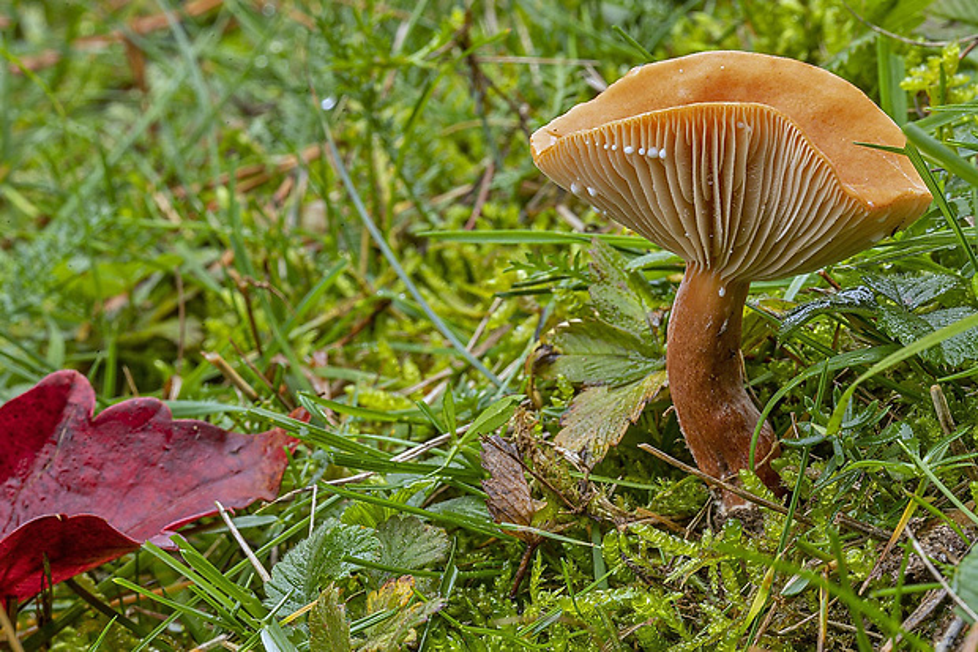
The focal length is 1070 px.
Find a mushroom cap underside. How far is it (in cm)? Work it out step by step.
Location: (732, 185)
Edges: (533, 153), (918, 213)
Size in the image = √((918 − 533)² + (213 − 153)²) = 390 px
Real size ≈ 5.1 cm
Depth = focal length × real size / size in the image = 1070 × 5.1 / 390 = 14.0 cm
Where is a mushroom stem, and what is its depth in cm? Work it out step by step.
Location: (713, 379)
Edges: (691, 266), (739, 502)
Size in the image = √((739 − 691)² + (502 − 266)²) = 241 px
Real size ≈ 3.5 cm
Depth = focal length × real size / size in the image = 1070 × 3.5 / 241 = 15.5 cm
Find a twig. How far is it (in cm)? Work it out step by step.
Location: (765, 501)
Edges: (639, 447), (885, 539)
Size in the image = √((885 − 639)² + (539 − 447)²) = 263 px
Real size ≈ 3.5 cm
Depth = focal length × real size / size in the image = 1070 × 3.5 / 263 = 14.2 cm
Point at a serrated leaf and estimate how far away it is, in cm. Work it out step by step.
Location: (595, 354)
Edges: (540, 351), (663, 360)
Size in the image = √((663 − 540)² + (360 − 351)²) = 123 px
Real size ≈ 2.0 cm
Depth = focal length × real size / size in the image = 1070 × 2.0 / 123 = 17.4 cm
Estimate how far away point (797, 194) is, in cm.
13.8
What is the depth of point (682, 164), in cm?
13.8
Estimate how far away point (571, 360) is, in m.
0.171
